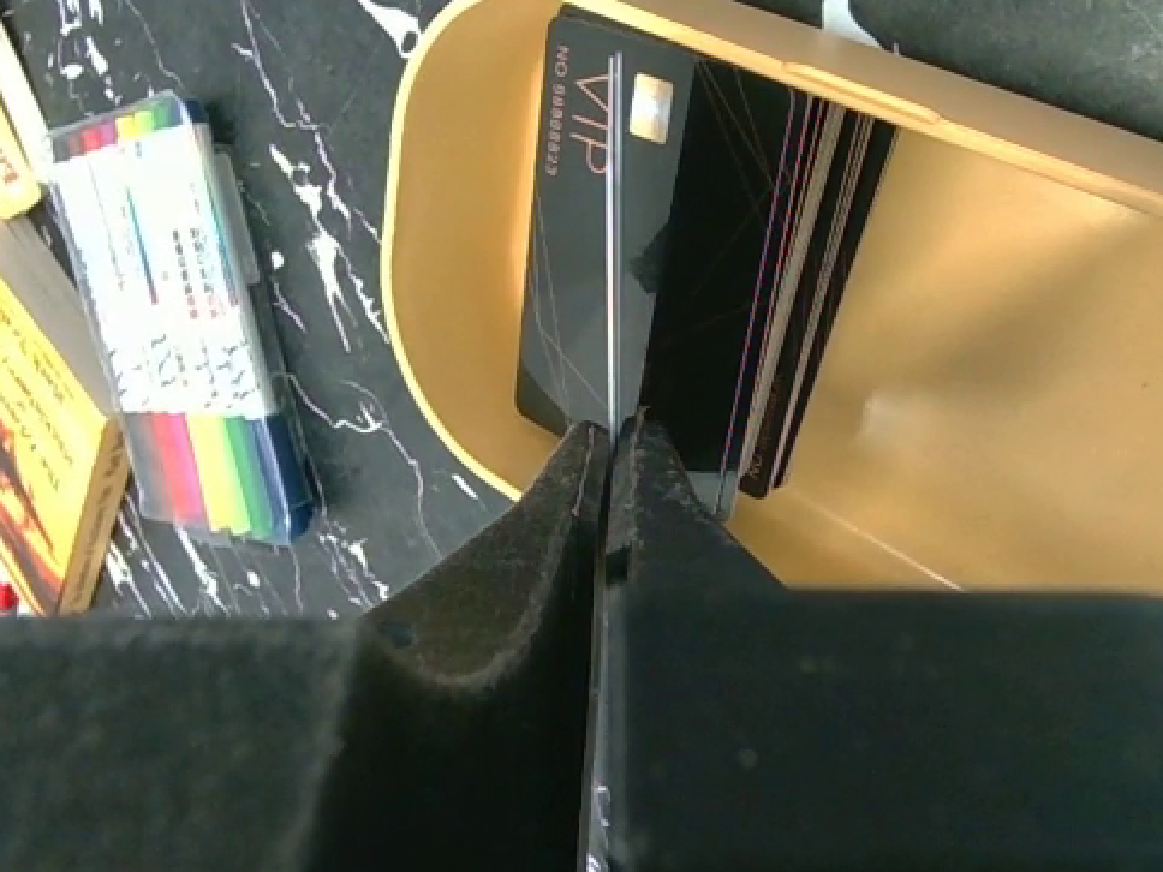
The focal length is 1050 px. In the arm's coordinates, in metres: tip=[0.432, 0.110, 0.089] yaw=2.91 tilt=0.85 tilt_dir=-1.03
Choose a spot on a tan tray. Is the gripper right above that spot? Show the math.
Tan tray: pixel (1156, 395)
Where the gripper would land: (834, 336)
Gap right in the image: about 0.057 m
Gap up in the image: about 0.000 m
Image right, in the arm's axes = (cos(yaw), sin(yaw)) = (cos(2.91), sin(2.91)) = (-0.973, 0.230)
Image up, in the arm's axes = (-sin(yaw), cos(yaw)) = (-0.230, -0.973)
Move = gap right * image right + gap up * image up = 0.057 * (-0.973, 0.230) + 0.000 * (-0.230, -0.973) = (-0.055, 0.013) m
Target = tip + move = (0.432, 0.110) + (-0.055, 0.013) = (0.377, 0.123) m
Length of the move = sqrt((-0.055)^2 + 0.013^2) = 0.057 m
Lined up (within 0.02 m)? 0.057 >= 0.02, so no
